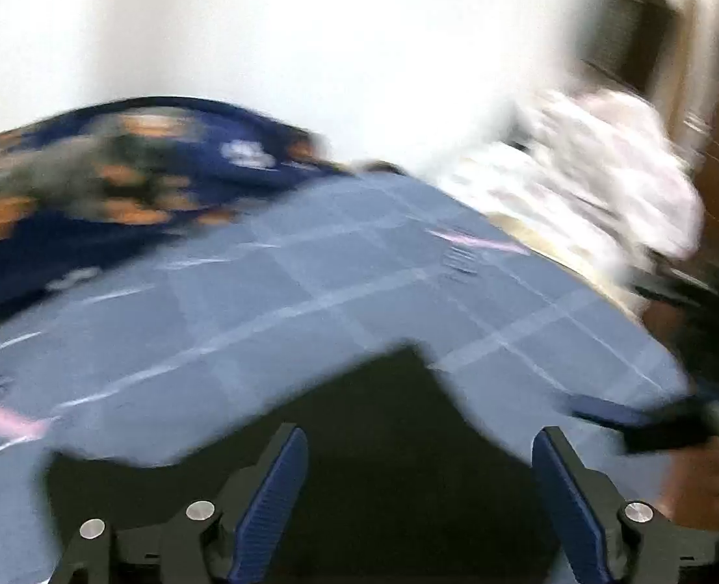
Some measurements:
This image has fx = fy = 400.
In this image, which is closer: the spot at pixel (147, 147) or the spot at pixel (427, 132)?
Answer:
the spot at pixel (147, 147)
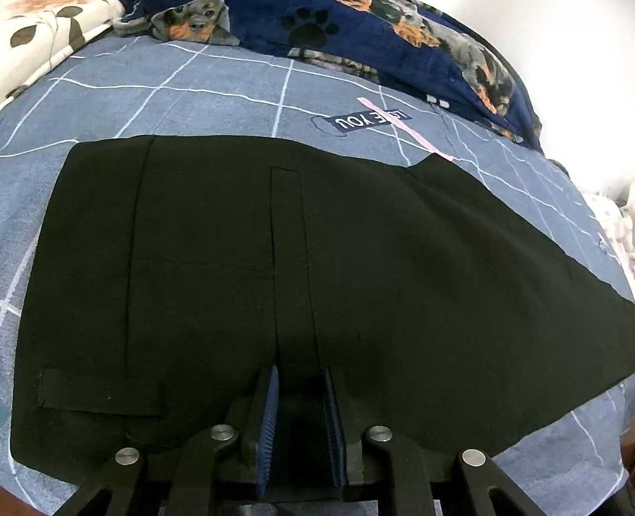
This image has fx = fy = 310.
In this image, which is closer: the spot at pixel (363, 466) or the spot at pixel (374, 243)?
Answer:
the spot at pixel (363, 466)
